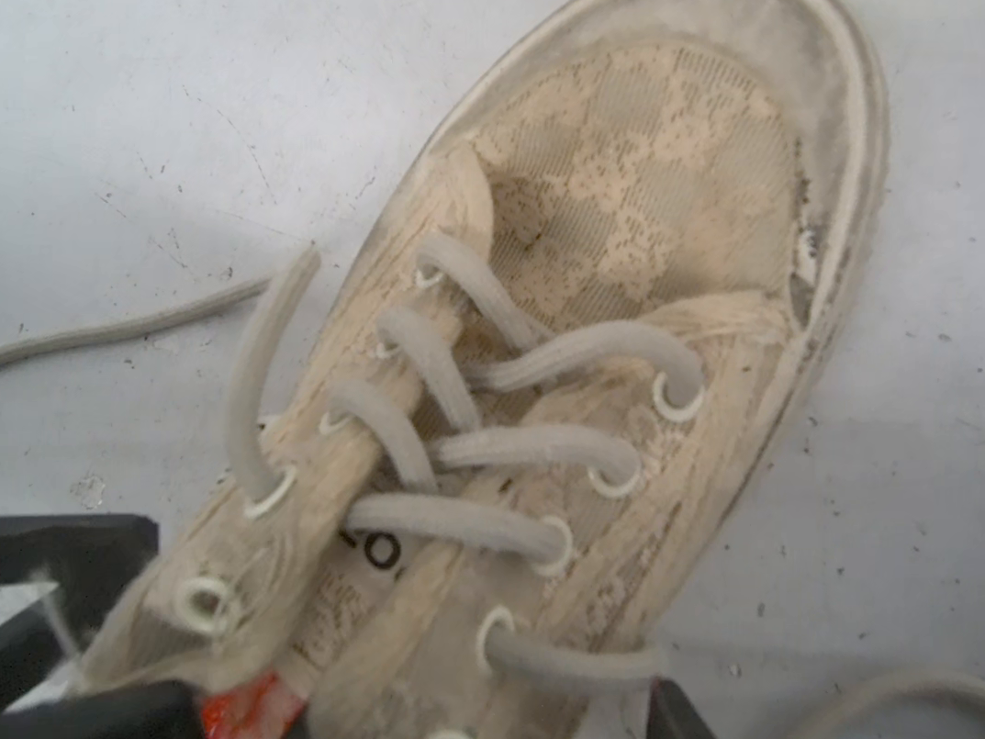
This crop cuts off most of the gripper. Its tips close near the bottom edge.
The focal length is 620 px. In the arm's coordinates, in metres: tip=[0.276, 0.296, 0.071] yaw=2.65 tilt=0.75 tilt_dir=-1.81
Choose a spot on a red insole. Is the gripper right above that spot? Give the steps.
Red insole: pixel (236, 734)
Going straight down, the gripper lands at: (502, 716)
Error right in the picture ≈ -0.040 m
Error up in the picture ≈ -0.002 m
Picture right, in the arm's axes = (cos(yaw), sin(yaw)) = (cos(2.65), sin(2.65)) = (-0.882, 0.472)
Picture up, in the arm's axes = (-sin(yaw), cos(yaw)) = (-0.472, -0.882)
Move = error right · picture right + error up · picture up = -0.040 · (-0.882, 0.472) + (-0.002) · (-0.472, -0.882) = (0.036, -0.017) m
New position = tip + move = (0.276, 0.296) + (0.036, -0.017) = (0.312, 0.279) m
Length of the move = √(0.036² + (-0.017)²) = 0.040 m
Lined up (within 0.02 m)? 0.040 ≥ 0.02, so no
